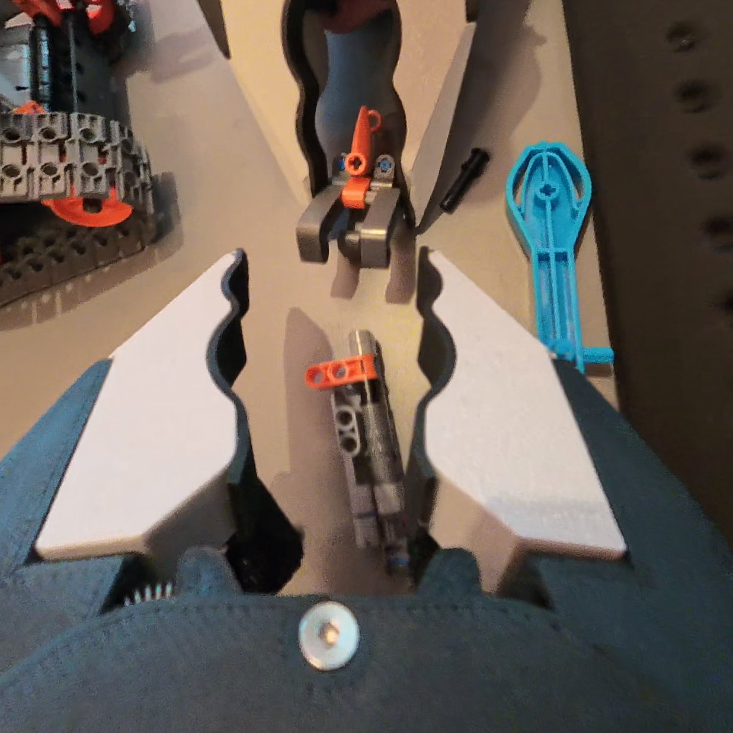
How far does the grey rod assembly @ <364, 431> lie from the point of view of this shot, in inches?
6.1 in.

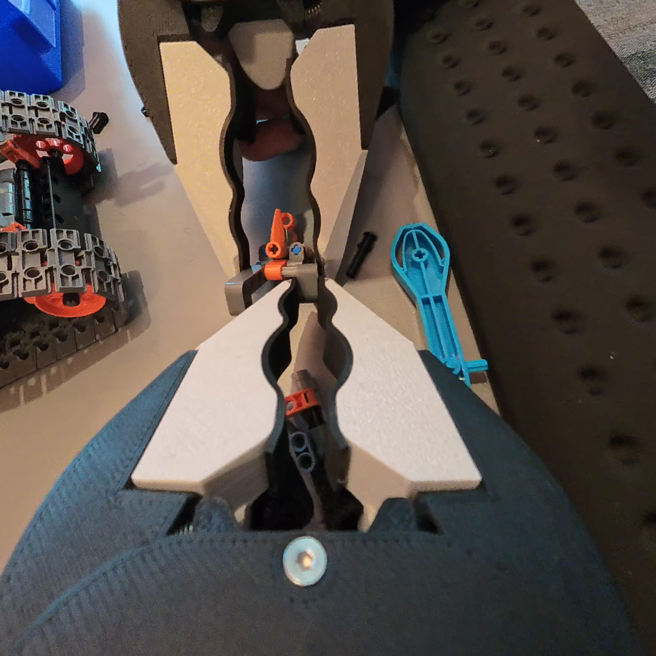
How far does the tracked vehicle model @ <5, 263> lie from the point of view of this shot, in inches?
5.6 in.

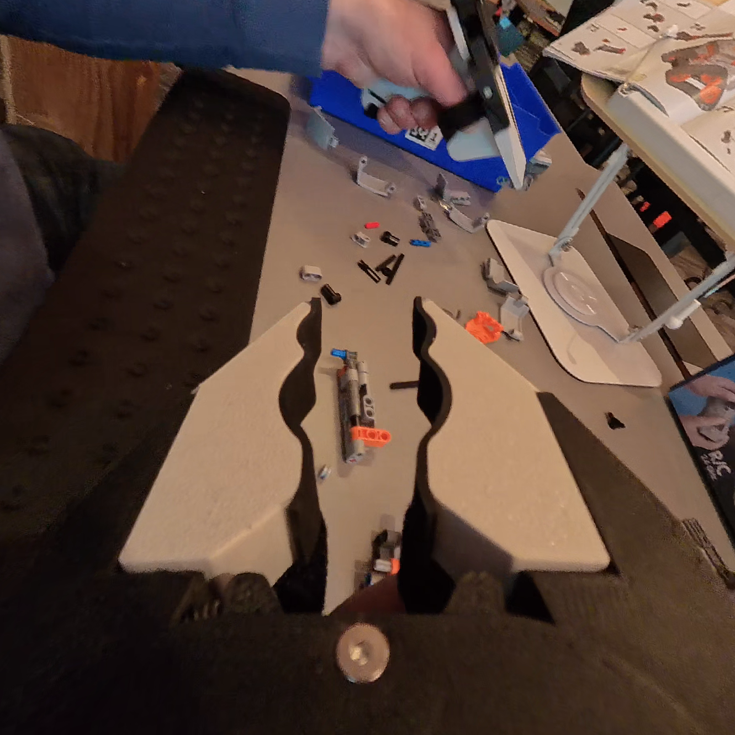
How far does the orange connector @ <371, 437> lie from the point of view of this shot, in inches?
10.2 in.

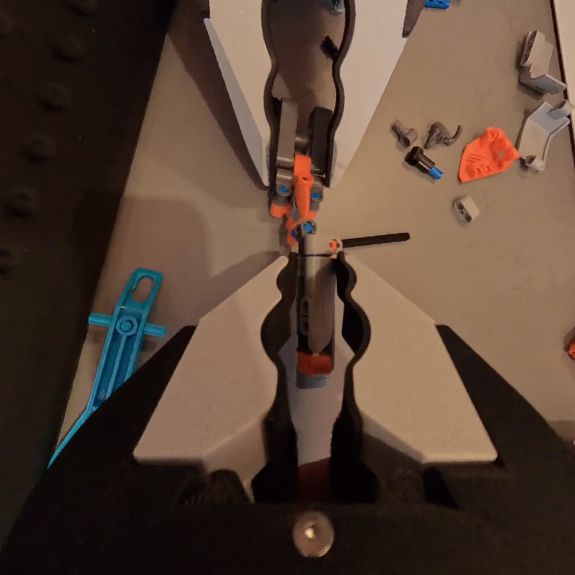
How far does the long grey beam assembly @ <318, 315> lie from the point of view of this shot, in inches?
5.5 in.

